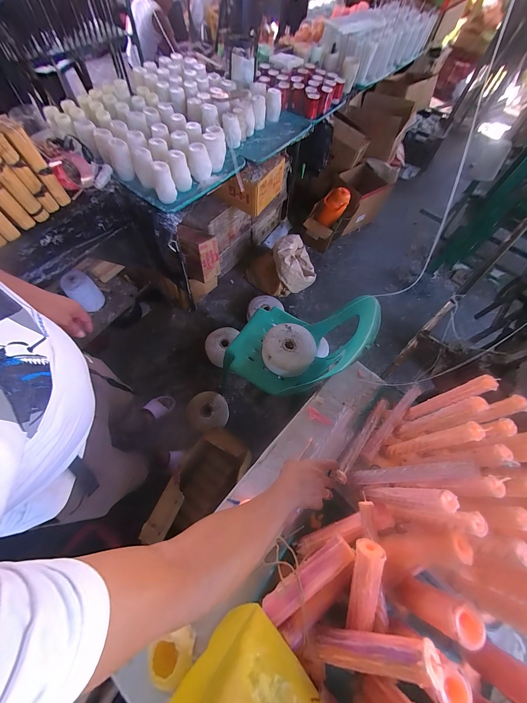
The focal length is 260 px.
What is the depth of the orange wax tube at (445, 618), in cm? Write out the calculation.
Endpoints: (397, 584), (485, 642)
Actual span: about 19.4 cm
Span in pixels = sqrt((485 - 397)^2 + (642 - 584)^2) = 105 px
Depth = focal length * actual span / span in pixels = 260 * 19.4 / 105 = 48.0 cm
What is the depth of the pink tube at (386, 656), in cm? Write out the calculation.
Endpoints: (313, 639), (443, 671)
Actual span: about 21.7 cm
Span in pixels = sqrt((443 - 313)^2 + (671 - 639)^2) = 134 px
Depth = focal length * actual span / span in pixels = 260 * 21.7 / 134 = 42.1 cm
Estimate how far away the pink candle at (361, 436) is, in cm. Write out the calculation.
Endpoints: (382, 398), (337, 481)
Actual span: about 23.7 cm
Span in pixels = sqrt((382 - 337)^2 + (481 - 398)^2) = 94 px
Depth = focal length * actual span / span in pixels = 260 * 23.7 / 94 = 65.6 cm
